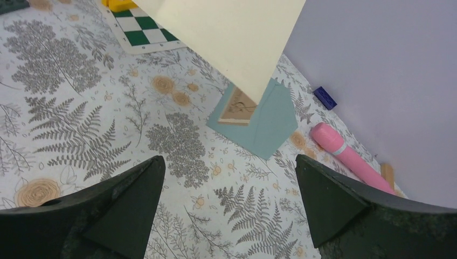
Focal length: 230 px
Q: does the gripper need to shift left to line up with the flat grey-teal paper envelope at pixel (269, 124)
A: no
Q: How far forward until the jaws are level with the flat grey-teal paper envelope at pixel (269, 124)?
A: about 23 centimeters
